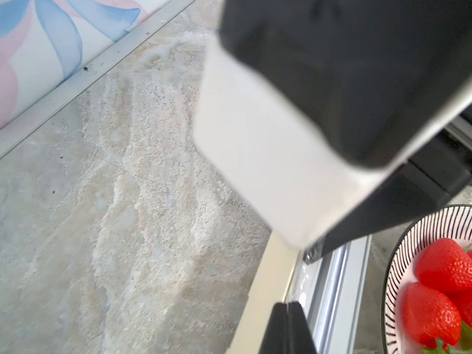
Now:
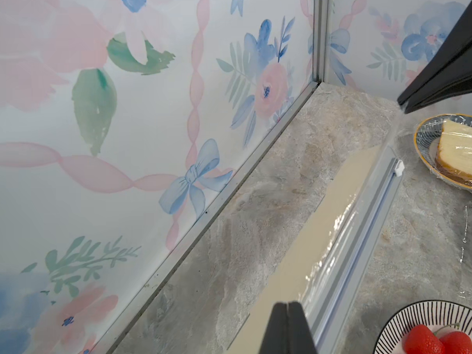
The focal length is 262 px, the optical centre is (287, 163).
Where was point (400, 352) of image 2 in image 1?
[411, 278]
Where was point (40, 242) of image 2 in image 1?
out of view
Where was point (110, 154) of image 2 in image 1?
out of view
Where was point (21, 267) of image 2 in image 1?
out of view
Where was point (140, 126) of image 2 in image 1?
out of view
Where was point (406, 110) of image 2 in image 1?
moved
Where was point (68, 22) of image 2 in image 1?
out of view
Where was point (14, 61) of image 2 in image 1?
out of view
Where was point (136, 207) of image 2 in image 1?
out of view
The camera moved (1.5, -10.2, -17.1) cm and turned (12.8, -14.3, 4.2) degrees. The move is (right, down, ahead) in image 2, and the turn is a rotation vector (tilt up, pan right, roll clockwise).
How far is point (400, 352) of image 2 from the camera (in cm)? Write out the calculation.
Match in image 1: (411, 278)
Lens distortion: small, but non-square pixels can throw off triangulation
Depth by eye ≈ 33.2 cm
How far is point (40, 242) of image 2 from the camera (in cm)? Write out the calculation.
Match in image 1: out of view, so can't triangulate
Depth by eye ≈ 27.9 cm
